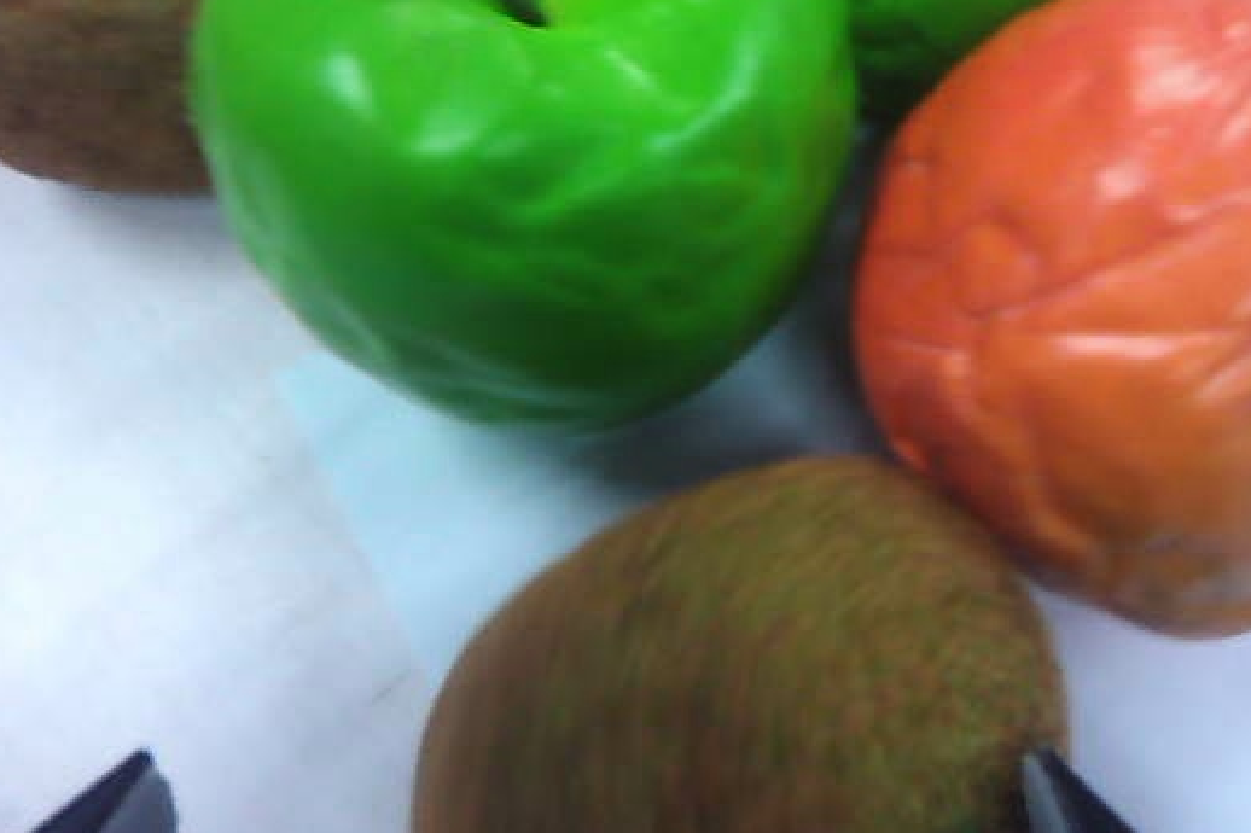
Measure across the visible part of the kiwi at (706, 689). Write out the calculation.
True span ≈ 6.3 cm
Edges: (443, 689), (1061, 689)
Span in the image = 1061 - 443 = 618 px
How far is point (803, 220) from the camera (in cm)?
12.5
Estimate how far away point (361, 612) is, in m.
0.155
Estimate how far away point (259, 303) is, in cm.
17.9
